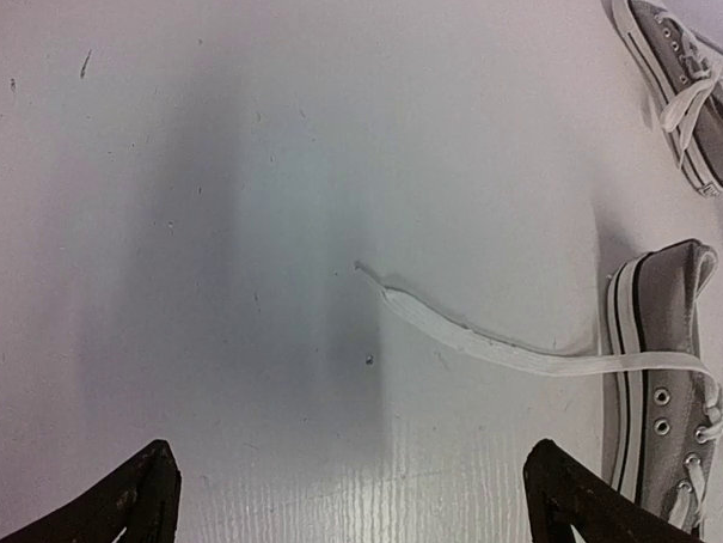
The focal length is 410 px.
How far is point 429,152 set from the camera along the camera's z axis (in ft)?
0.76

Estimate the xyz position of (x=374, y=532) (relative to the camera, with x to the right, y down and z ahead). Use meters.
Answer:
(0.007, 0.131, 0.176)

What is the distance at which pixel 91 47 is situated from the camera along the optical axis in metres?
0.21

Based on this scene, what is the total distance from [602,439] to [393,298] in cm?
16.1

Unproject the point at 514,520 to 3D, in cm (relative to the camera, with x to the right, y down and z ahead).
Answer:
(8.6, 14.0, 18.8)

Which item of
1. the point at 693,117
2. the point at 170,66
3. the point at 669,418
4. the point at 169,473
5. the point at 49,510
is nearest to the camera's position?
the point at 169,473

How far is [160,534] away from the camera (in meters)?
0.08

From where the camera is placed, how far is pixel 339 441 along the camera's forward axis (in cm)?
18.5

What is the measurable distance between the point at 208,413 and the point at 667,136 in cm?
40.9

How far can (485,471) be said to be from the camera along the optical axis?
0.632 ft

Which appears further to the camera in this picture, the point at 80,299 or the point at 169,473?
the point at 80,299

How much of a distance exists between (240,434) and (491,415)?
128mm

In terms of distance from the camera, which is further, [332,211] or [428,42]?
[428,42]

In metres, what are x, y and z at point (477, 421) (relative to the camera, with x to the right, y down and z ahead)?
(0.061, 0.079, 0.198)

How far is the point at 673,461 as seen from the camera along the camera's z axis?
16.4 centimetres

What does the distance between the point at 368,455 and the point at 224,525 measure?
8.1cm

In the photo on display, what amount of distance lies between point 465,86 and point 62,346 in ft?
0.95

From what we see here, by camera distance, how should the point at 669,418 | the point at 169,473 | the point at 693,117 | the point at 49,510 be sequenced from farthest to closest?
the point at 693,117 → the point at 669,418 → the point at 49,510 → the point at 169,473

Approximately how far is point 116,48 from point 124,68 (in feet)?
0.08

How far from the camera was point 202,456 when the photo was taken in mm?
172

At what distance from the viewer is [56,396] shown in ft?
0.53

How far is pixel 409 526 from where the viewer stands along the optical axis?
180 mm

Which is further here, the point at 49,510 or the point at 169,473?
the point at 49,510
